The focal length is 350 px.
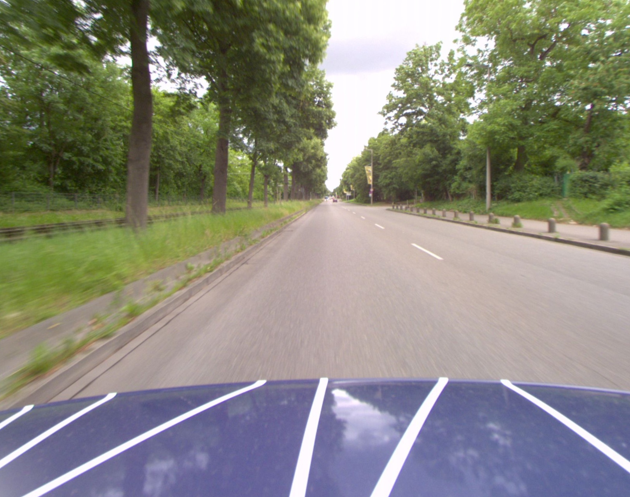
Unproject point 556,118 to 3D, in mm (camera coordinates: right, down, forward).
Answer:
(16968, -9122, 23364)

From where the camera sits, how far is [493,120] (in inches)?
883

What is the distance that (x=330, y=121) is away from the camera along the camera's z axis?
1422cm

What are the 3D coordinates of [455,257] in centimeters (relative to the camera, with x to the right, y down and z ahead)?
(379, 22, 949)

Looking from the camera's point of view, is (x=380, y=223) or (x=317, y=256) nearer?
(x=317, y=256)

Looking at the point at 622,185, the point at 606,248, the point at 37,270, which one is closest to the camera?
the point at 37,270

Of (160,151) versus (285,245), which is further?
(160,151)

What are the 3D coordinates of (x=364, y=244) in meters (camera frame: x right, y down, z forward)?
(1.78, -0.19, 12.62)

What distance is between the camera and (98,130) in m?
26.3

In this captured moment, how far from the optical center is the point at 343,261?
9524 mm

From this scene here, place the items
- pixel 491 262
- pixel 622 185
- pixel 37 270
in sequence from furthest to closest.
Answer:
pixel 622 185, pixel 491 262, pixel 37 270

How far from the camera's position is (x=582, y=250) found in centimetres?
1057

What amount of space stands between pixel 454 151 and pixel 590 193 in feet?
64.0

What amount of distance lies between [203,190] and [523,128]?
43.1 m

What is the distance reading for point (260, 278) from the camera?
782 centimetres

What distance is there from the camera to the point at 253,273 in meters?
8.31

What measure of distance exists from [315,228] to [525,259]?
11.4 metres

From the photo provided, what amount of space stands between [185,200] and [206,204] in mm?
4664

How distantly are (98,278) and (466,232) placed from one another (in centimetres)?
1508

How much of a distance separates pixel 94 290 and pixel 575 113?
25.2 meters

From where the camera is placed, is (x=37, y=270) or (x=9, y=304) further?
(x=37, y=270)

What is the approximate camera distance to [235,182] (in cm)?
7307

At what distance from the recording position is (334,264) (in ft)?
29.9
